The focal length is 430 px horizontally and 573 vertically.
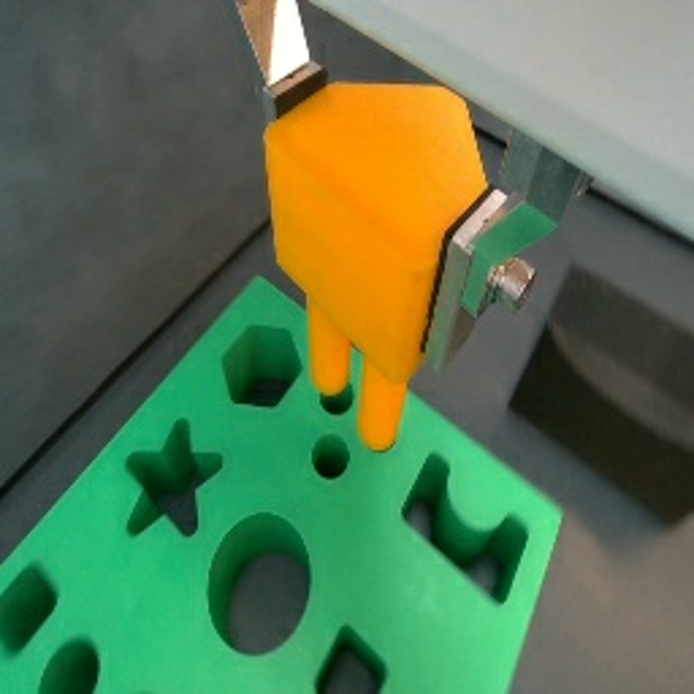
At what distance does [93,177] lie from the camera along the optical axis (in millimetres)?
300

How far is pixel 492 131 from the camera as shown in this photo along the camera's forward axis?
47.7 centimetres

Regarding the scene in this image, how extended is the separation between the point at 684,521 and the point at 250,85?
41.8 centimetres

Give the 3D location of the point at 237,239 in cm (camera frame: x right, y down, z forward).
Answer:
(-9.3, -7.6, 38.8)

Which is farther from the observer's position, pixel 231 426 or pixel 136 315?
pixel 136 315

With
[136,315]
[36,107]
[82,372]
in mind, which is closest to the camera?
[36,107]

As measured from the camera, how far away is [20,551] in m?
0.221

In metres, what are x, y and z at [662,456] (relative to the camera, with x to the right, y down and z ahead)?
(0.197, 0.049, 0.255)

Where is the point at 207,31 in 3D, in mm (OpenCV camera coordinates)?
(-106, -193, 339)

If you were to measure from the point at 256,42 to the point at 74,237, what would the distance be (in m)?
0.236

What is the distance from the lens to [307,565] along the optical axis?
239 millimetres

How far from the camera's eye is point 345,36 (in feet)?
1.441

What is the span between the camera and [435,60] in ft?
0.250

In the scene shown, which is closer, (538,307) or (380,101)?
(380,101)

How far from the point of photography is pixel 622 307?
325 mm

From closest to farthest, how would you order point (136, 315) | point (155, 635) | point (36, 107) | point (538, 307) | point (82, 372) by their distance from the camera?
point (155, 635) < point (36, 107) < point (82, 372) < point (136, 315) < point (538, 307)

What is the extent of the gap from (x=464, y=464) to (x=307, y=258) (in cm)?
15.0

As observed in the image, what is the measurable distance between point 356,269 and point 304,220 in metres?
0.023

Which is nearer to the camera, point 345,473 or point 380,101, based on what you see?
point 380,101

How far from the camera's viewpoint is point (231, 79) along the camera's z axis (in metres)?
0.363

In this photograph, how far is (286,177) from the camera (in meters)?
0.134

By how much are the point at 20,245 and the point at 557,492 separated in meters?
0.380

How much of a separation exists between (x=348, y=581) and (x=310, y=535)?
0.027m
